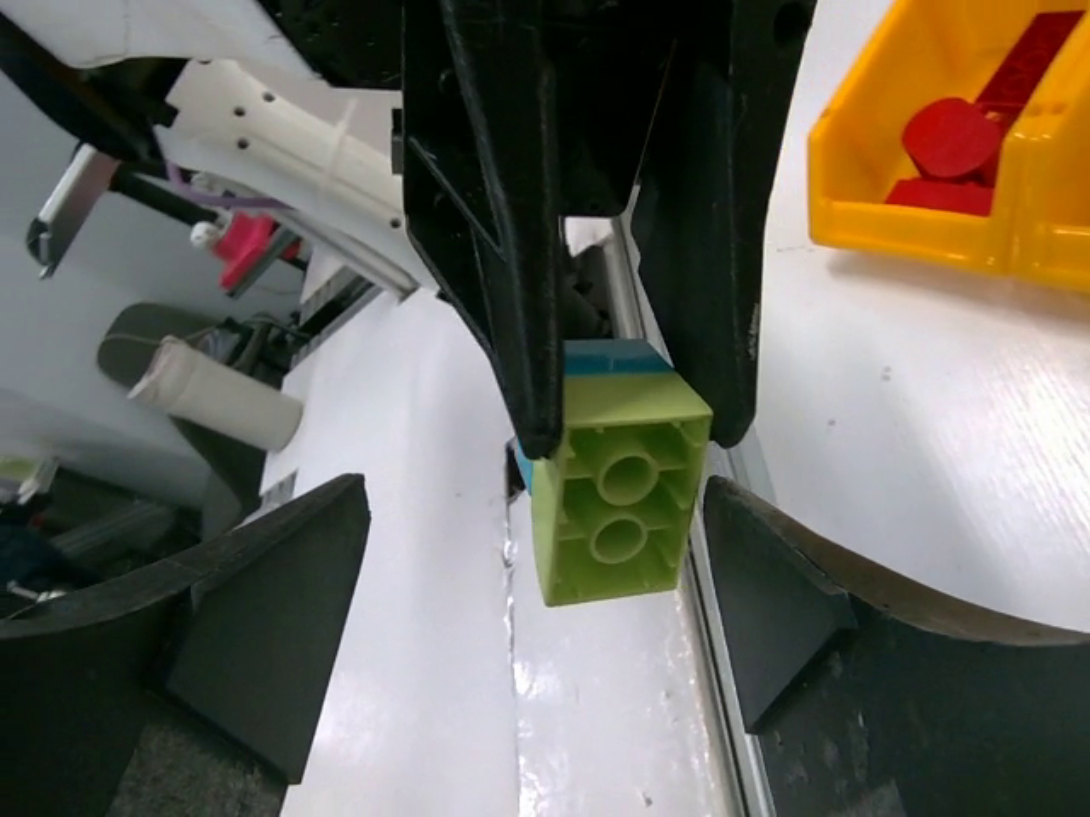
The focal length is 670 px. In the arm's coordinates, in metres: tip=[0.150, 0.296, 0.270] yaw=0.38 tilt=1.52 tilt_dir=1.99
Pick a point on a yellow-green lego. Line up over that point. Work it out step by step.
Yellow-green lego: pixel (615, 492)
Going straight down, the gripper lands at: (533, 489)
Offset right in the image: about 0.020 m
Offset up in the image: about -0.006 m
Image right, in the arm's axes = (cos(yaw), sin(yaw)) = (cos(0.38), sin(0.38)) = (0.929, 0.371)
Image up, in the arm's axes = (-sin(yaw), cos(yaw)) = (-0.371, 0.929)
Move = offset right * image right + offset up * image up = 0.020 * (0.929, 0.371) + (-0.006) * (-0.371, 0.929) = (0.021, 0.002) m
Goal = tip + move = (0.150, 0.296) + (0.021, 0.002) = (0.171, 0.298) m
Distance to move = sqrt(0.021^2 + 0.002^2) = 0.021 m
Lined up already (within 0.02 m)? 0.021 >= 0.02, so no
